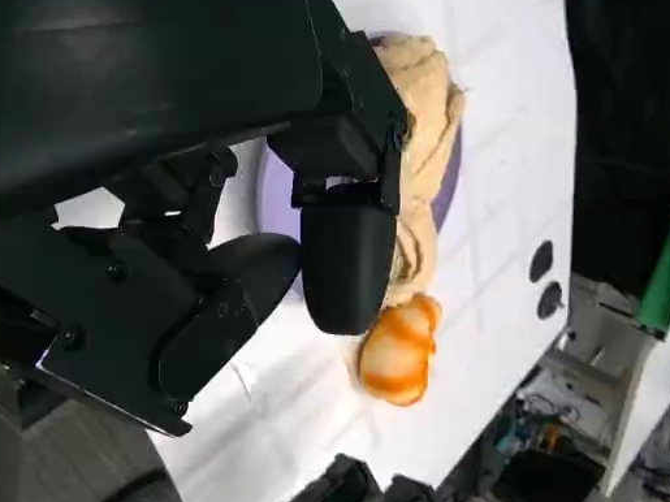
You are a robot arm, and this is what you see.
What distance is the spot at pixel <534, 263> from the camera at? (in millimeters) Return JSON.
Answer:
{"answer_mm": 641}
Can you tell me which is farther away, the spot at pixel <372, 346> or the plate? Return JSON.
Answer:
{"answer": "spot at pixel <372, 346>"}
